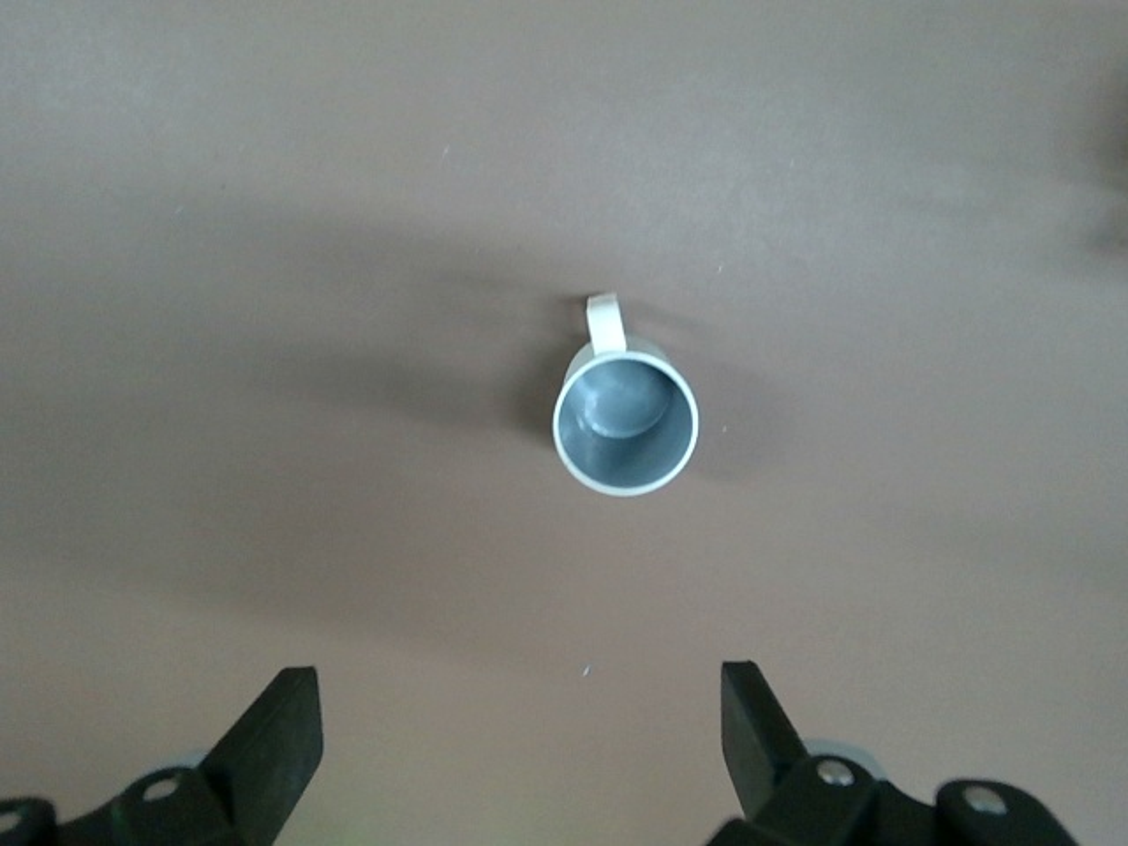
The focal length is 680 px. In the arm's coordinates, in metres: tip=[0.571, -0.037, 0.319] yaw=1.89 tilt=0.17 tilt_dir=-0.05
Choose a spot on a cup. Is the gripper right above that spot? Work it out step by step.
Cup: pixel (626, 422)
Where the gripper would land: (576, 385)
Offset right in the picture ≈ 0.035 m
Offset up in the picture ≈ -0.026 m
Picture right, in the arm's axes = (cos(yaw), sin(yaw)) = (cos(1.89), sin(1.89)) = (-0.314, 0.949)
Picture up, in the arm's axes = (-sin(yaw), cos(yaw)) = (-0.949, -0.314)
Move = offset right * picture right + offset up * picture up = 0.035 * (-0.314, 0.949) + (-0.026) * (-0.949, -0.314) = (0.014, 0.041) m
Goal = tip + move = (0.571, -0.037) + (0.014, 0.041) = (0.585, 0.004) m
Length of the move = sqrt(0.014^2 + 0.041^2) = 0.043 m
Lined up (within 0.02 m)? 0.043 >= 0.02, so no
